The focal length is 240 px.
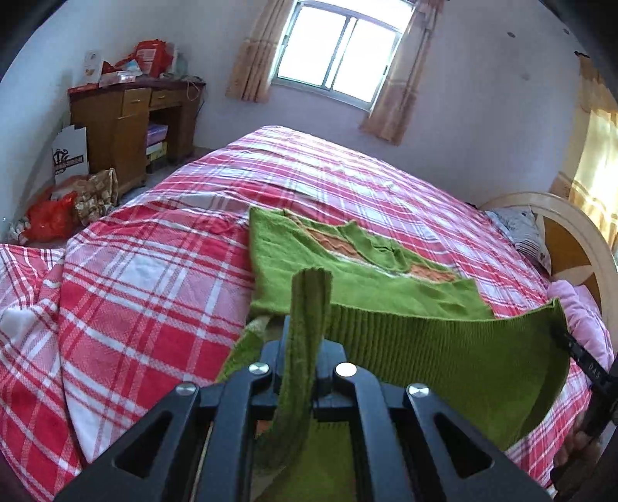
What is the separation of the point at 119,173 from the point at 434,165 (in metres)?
2.663

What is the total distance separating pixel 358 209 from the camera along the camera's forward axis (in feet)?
1.672

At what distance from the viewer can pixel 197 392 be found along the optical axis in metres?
0.065

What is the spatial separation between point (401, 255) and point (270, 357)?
0.355m

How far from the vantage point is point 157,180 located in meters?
1.495

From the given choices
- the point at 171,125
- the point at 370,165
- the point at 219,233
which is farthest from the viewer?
the point at 171,125

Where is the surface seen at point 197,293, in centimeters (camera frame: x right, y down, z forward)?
(-9.8, 2.8, 20.8)

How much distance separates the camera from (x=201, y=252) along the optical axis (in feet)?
0.813

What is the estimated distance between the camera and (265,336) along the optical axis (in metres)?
0.181

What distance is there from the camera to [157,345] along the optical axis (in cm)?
15.8

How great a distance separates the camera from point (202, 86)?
5.078ft

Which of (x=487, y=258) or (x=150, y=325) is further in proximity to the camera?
(x=487, y=258)

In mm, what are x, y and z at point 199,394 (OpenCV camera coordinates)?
(-34, 44, 66)

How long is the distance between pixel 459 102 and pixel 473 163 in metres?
0.675

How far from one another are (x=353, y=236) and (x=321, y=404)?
1.105 ft

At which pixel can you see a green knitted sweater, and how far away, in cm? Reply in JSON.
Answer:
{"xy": [348, 286], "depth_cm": 26.9}

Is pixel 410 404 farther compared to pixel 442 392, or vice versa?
pixel 442 392

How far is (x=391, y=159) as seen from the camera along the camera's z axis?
6.564 feet
